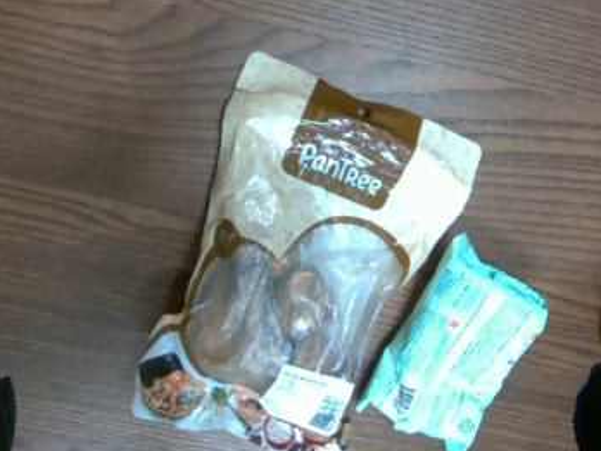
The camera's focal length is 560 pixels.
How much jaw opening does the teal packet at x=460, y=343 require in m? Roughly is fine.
0.07
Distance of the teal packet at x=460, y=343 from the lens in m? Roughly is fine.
0.34
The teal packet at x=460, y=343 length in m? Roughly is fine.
0.12
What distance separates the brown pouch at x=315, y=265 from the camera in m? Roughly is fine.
0.34
